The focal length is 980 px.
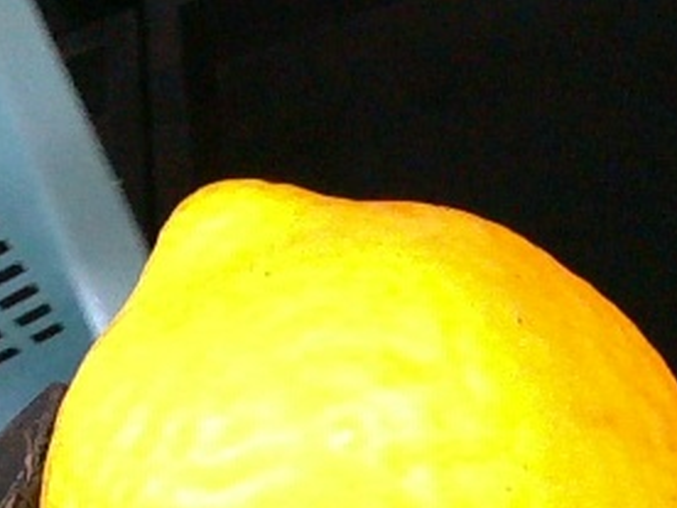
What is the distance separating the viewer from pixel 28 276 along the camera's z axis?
361 millimetres

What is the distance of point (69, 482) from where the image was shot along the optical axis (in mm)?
78

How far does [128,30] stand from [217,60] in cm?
7.3

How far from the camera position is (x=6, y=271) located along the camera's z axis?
0.358 meters

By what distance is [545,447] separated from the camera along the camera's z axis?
70 millimetres

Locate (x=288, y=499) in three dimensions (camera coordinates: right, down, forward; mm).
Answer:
(-3, 17, 67)

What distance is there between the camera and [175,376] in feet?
0.246

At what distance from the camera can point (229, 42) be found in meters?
0.748

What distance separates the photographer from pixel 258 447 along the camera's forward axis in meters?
0.069

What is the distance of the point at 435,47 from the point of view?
0.702 meters

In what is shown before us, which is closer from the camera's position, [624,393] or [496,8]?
[624,393]

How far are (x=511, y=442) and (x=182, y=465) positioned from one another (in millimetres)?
23

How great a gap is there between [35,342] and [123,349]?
336 millimetres

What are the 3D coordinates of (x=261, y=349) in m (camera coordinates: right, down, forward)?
(-0.006, 0.007, 0.073)

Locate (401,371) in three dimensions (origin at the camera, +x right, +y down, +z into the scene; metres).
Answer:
(0.004, 0.008, 0.071)

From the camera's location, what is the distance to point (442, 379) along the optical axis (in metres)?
0.070

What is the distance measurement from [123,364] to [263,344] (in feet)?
0.044

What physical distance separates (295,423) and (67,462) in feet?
0.077
